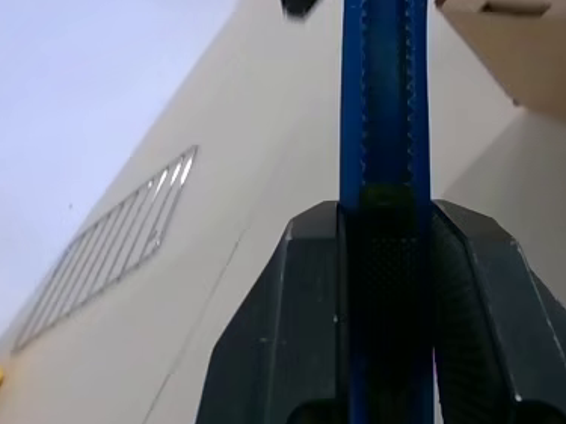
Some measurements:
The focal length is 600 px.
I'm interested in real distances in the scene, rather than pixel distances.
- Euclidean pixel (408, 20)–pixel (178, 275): 13.4 inches
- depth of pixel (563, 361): 2.4 inches
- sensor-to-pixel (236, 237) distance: 15.3 inches
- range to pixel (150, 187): 24.2 inches
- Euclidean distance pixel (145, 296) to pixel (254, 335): 15.1 inches
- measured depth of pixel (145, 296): 17.2 inches
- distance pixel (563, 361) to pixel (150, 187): 22.9 inches
